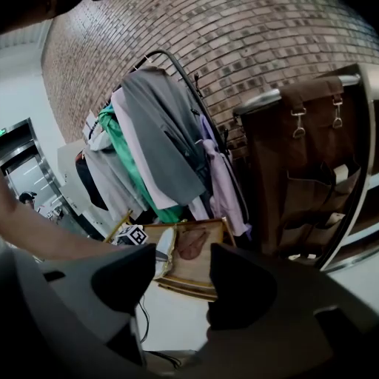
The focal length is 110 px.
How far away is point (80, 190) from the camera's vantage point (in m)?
1.099

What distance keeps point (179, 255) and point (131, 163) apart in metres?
0.424

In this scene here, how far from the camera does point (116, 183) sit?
0.711m

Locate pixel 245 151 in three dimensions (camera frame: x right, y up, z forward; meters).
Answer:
(0.351, 0.231, 0.641)

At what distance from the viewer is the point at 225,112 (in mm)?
551

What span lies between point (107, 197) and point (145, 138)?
0.616 metres

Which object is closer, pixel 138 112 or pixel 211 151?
pixel 138 112

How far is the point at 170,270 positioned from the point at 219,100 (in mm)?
884

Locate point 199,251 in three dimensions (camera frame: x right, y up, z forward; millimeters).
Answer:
(39, -246, 407)

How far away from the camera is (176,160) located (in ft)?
1.077

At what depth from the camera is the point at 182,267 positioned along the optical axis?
0.388 meters

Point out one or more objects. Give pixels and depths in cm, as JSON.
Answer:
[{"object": "shelf", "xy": [201, 278], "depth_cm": 33.0}]

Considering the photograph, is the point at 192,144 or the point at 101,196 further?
the point at 101,196

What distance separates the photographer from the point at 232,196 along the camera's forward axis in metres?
0.422

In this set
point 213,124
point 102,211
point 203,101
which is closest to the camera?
point 213,124

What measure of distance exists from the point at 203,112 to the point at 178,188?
0.336 m

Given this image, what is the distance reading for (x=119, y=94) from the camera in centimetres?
27.2

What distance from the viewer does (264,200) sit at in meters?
0.311
